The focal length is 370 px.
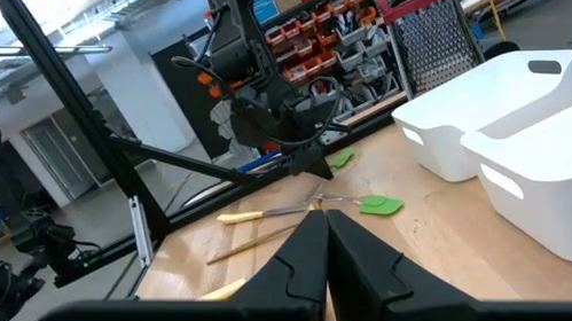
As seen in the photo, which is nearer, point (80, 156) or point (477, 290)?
point (477, 290)

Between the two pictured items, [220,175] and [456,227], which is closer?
[456,227]

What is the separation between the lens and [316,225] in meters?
0.092

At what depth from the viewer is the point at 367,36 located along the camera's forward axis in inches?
89.12

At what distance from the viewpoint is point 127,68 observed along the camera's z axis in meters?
4.763

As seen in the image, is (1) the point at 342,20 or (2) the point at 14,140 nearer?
(1) the point at 342,20

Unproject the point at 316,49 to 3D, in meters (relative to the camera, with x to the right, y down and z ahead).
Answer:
(0.194, -0.695, 2.331)

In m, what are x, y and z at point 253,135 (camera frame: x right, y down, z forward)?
(-0.045, -0.035, 0.524)

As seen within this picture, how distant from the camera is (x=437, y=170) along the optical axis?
474 mm

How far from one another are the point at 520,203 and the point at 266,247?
335 millimetres

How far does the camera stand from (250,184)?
0.774 metres

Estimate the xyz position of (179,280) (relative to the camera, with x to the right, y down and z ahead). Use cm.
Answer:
(-16.6, 18.7, 57.5)

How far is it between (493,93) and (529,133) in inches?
7.43

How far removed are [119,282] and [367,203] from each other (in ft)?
1.644

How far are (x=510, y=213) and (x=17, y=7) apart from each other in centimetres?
82.7

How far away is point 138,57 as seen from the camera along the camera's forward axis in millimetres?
4745

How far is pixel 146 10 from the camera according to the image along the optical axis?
4.641 m

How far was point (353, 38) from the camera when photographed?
7.431 feet

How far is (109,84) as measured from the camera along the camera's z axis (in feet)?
15.676

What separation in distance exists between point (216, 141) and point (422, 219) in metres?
3.912

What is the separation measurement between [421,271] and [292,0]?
2.396 m

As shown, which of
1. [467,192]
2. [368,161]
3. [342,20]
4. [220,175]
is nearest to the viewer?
[467,192]

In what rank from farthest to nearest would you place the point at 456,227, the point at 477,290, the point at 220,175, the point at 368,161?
the point at 220,175 > the point at 368,161 > the point at 456,227 > the point at 477,290
